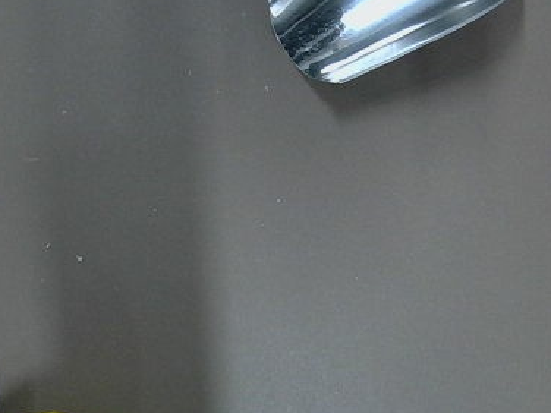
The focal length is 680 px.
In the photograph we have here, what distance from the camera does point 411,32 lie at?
35.2cm

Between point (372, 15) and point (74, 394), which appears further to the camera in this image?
point (74, 394)

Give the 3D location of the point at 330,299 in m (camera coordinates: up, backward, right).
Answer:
(-0.053, -0.385, 0.031)

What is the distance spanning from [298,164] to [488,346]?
0.491 ft

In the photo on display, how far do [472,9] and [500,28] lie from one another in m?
0.041

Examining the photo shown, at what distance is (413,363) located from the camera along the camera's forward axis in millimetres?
384

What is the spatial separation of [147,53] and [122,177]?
2.83 inches

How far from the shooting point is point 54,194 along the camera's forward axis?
0.392 m

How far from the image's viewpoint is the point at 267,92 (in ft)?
1.255

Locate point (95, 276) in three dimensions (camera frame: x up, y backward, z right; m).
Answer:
(-0.040, -0.392, -0.103)

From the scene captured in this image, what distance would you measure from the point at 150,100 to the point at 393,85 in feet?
0.451

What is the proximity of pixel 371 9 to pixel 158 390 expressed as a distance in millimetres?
244

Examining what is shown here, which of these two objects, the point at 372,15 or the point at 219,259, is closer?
the point at 372,15

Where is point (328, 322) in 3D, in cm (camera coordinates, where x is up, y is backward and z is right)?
(-6.7, -38.6, 3.1)

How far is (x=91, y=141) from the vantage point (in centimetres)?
38.9

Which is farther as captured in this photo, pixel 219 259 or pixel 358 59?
pixel 219 259

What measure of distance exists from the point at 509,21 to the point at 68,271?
0.939 ft

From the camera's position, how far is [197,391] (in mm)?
392

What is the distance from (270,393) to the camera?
1.278 ft

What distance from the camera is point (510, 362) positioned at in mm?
381

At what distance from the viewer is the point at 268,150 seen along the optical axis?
0.384 m
